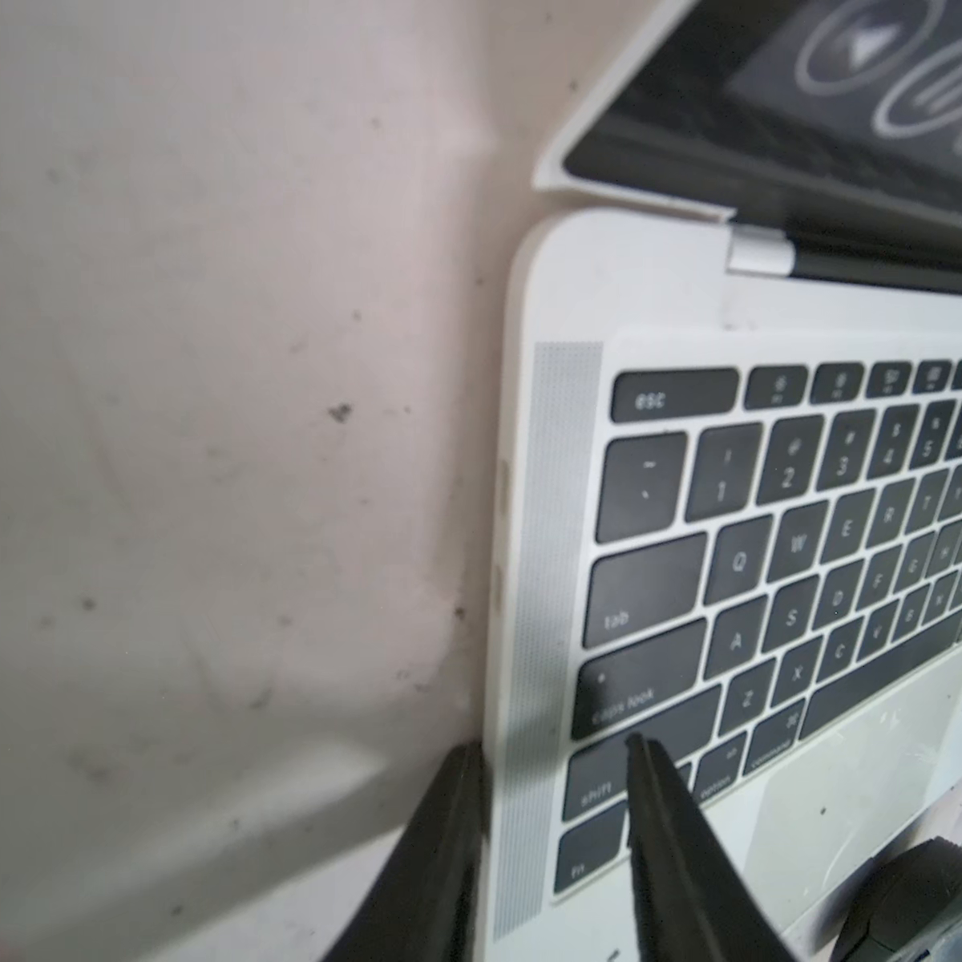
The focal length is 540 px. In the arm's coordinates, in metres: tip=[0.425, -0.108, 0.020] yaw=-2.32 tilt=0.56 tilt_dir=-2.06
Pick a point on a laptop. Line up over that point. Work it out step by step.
Laptop: at (840, 329)
Spot straight below the gripper: (555, 773)
Offset right in the image ≈ 0.057 m
Offset up in the image ≈ 0.069 m
Image right, in the arm's axes = (cos(yaw), sin(yaw)) = (cos(-2.32), sin(-2.32)) = (-0.681, -0.732)
Image up, in the arm's axes = (-sin(yaw), cos(yaw)) = (0.732, -0.681)
Move = offset right × image right + offset up × image up = 0.057 × (-0.681, -0.732) + 0.069 × (0.732, -0.681) = (0.012, -0.089) m
Goal = tip + move = (0.425, -0.108) + (0.012, -0.089) = (0.437, -0.197) m
Length of the move = √(0.012² + (-0.089)²) = 0.090 m
Lined up before moving (within 0.02 m)? 0.090 ≥ 0.02, so no
